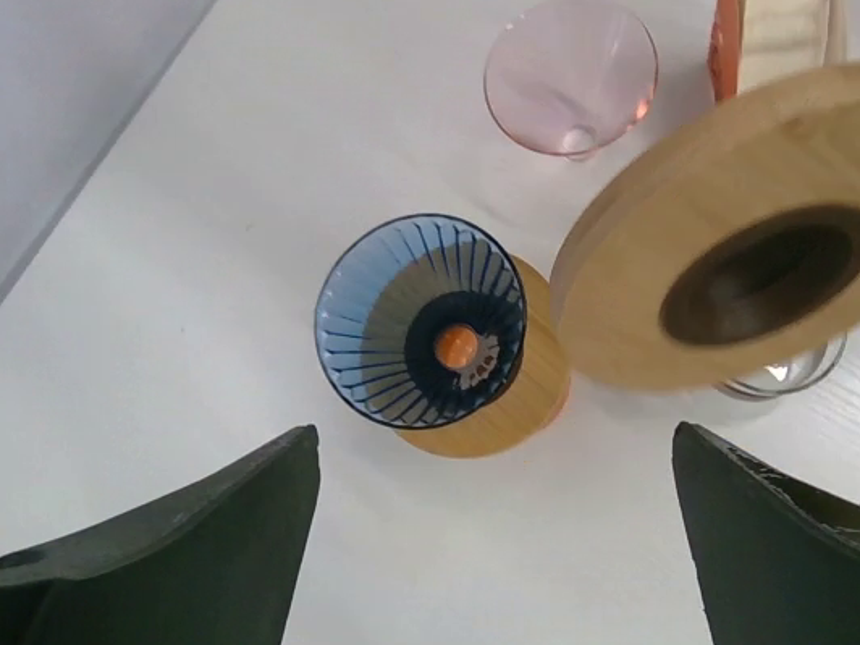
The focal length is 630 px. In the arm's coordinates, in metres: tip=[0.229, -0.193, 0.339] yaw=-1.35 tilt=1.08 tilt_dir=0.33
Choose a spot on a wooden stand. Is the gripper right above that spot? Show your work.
Wooden stand: at (532, 401)
Where the gripper would land: (589, 467)
Gap right in the picture ~ -0.020 m
Gap up in the picture ~ 0.032 m
Picture right, in the arm's axes = (cos(yaw), sin(yaw)) = (cos(-1.35), sin(-1.35)) = (0.219, -0.976)
Picture up, in the arm's axes = (-sin(yaw), cos(yaw)) = (0.976, 0.219)
Move = gap right * picture right + gap up * picture up = -0.020 * (0.219, -0.976) + 0.032 * (0.976, 0.219) = (0.027, 0.027) m
New position = tip + move = (0.229, -0.193) + (0.027, 0.027) = (0.256, -0.166) m
Length of the move = sqrt(0.027**2 + 0.027**2) = 0.038 m
Lined up (within 0.02 m)? 0.038 >= 0.02, so no
